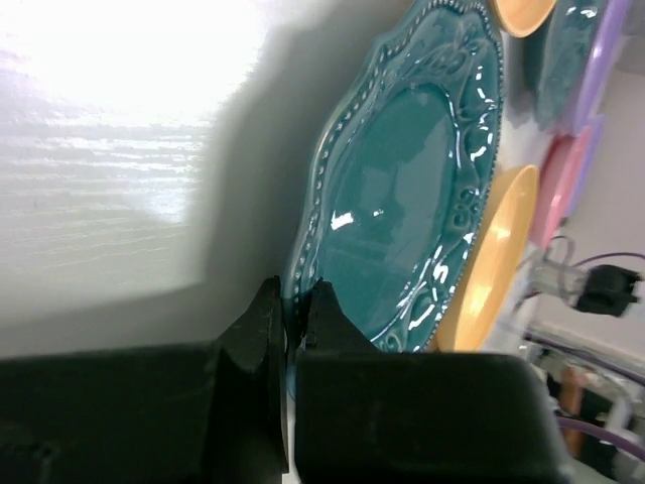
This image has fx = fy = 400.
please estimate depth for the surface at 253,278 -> 13.8 cm
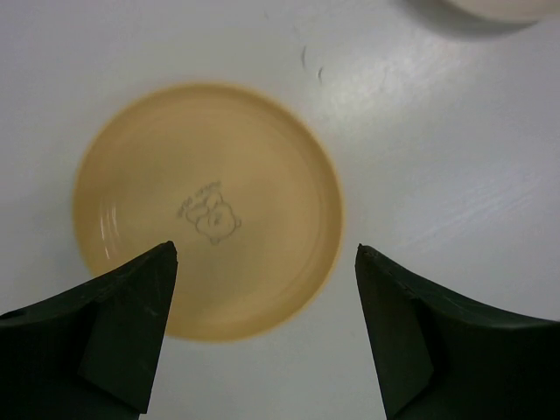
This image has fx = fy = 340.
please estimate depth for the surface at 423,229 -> 28.5 cm
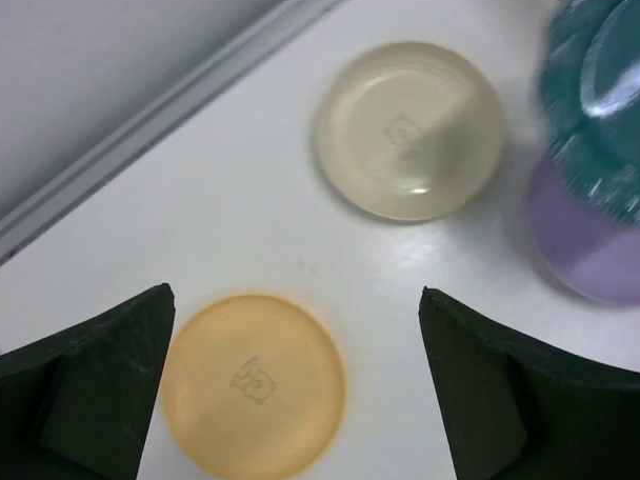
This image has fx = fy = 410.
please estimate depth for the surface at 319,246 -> 45.8 cm
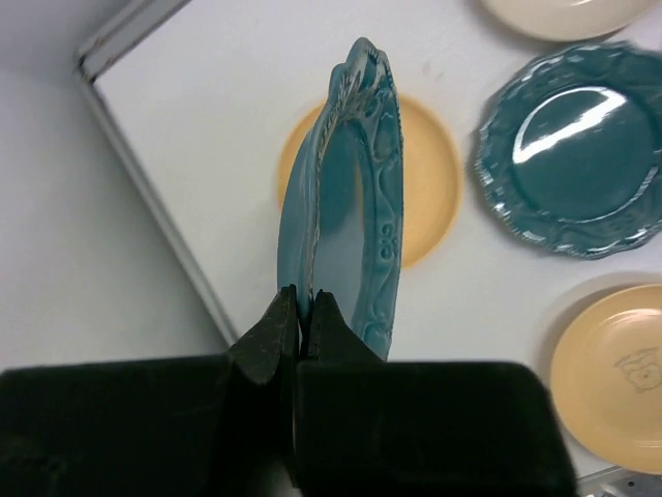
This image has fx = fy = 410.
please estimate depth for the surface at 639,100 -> 38.2 cm
